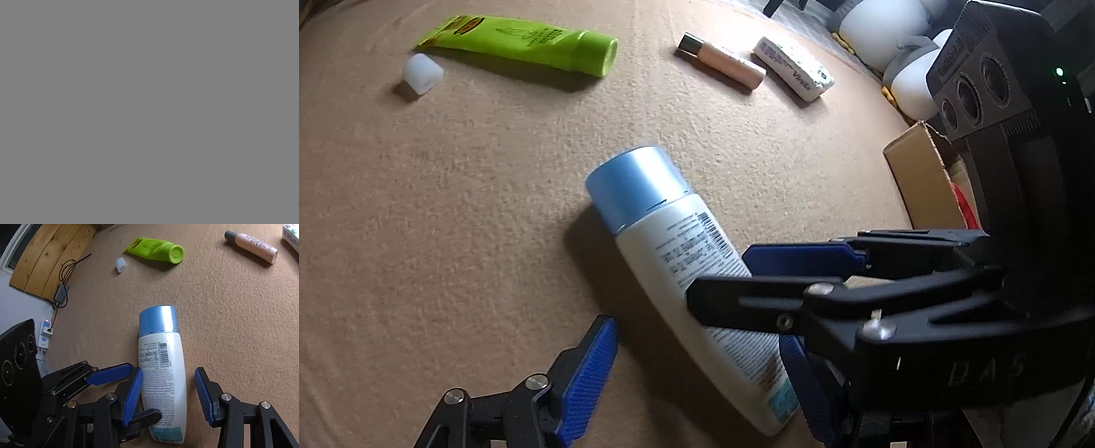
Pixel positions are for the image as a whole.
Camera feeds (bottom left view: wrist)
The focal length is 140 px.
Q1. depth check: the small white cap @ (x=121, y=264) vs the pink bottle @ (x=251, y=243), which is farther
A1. The small white cap is further.

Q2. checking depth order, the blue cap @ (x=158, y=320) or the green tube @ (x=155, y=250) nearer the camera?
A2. The blue cap is closer to the camera.

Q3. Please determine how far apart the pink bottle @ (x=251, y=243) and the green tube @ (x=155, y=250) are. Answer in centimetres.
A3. Roughly 13.0 centimetres.

